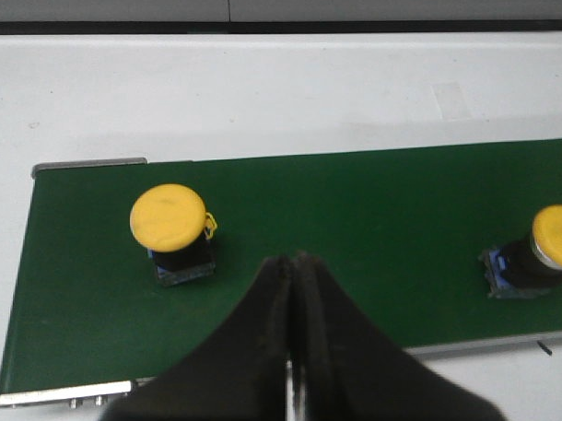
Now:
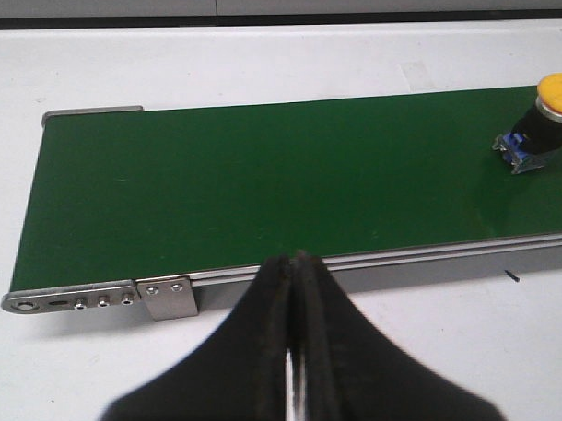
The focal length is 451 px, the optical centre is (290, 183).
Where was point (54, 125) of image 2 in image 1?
[45, 181]
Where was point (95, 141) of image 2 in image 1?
[92, 202]
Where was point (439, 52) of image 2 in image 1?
[477, 70]
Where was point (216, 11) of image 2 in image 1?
[228, 17]
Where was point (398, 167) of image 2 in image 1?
[431, 241]
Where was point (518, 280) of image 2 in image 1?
[551, 354]
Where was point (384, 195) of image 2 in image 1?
[415, 278]
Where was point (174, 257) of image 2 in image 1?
[179, 355]
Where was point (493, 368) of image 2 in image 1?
out of view
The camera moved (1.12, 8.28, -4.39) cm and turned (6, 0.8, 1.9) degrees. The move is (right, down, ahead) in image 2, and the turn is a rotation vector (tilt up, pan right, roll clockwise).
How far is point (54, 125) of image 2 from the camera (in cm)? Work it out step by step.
In image 1: (45, 181)
Lens distortion: small
Without the rotation = (45, 181) rotated by (-6, -0.8, -1.9) degrees = (36, 237)
Parallax in y = 237 − 125 = 112 px
Pixels from centre = 237 − 183 = 54 px
Depth = (focal length × move down − pixels from centre × move ahead) / parallax = (451 × 8.28 − 54 × (-4.39)) / 112 = (3734.28 − (-237.06)) / 112 = 3971.34 / 112 = 35.5 cm
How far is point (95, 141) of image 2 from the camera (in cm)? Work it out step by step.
In image 1: (92, 202)
Lens distortion: small
Without the rotation = (92, 202) rotated by (-6, -0.8, -1.9) degrees = (84, 257)
Parallax in y = 257 − 141 = 116 px
Pixels from centre = 257 − 183 = 74 px
Depth = (focal length × move down − pixels from centre × move ahead) / parallax = (451 × 8.28 − 74 × (-4.39)) / 116 = (3734.28 − (-324.86)) / 116 = 4059.14 / 116 = 35.0 cm
